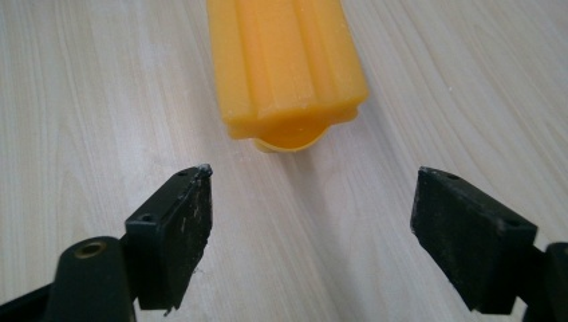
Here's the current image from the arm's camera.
[INFO] the surface at 232,79 observed depth: 138 millimetres.
[INFO] the block compared to the surface at 403,247, nearer: The block.
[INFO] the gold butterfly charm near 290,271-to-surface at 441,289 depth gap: Not found.
